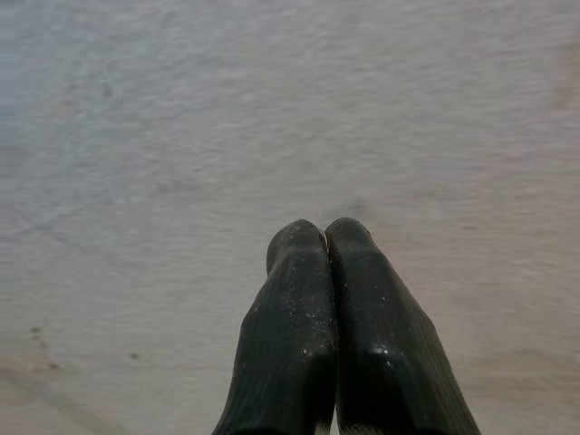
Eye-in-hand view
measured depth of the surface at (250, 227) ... 13.8 centimetres.
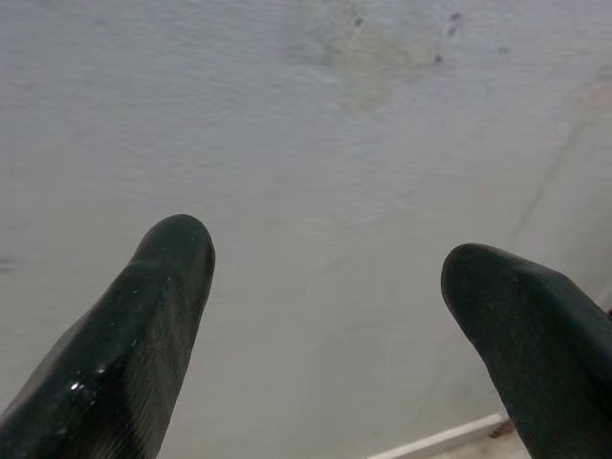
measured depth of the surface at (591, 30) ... 29.5 centimetres.
